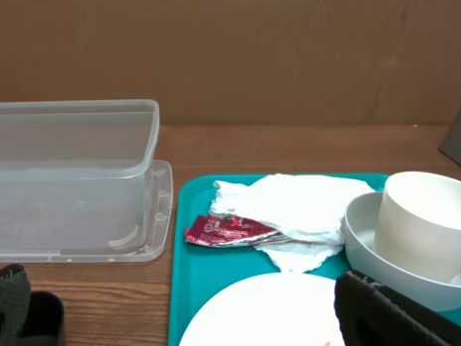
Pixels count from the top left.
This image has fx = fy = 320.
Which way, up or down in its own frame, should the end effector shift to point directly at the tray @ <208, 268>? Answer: down
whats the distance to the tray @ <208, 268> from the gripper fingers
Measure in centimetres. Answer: approximately 22.0 centimeters
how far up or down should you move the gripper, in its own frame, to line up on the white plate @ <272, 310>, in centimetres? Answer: down: 14.5 centimeters
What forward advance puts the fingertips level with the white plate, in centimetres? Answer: approximately 11.1 centimeters
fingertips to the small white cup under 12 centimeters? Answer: no
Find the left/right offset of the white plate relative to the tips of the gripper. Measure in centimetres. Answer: right: 7.2 centimeters
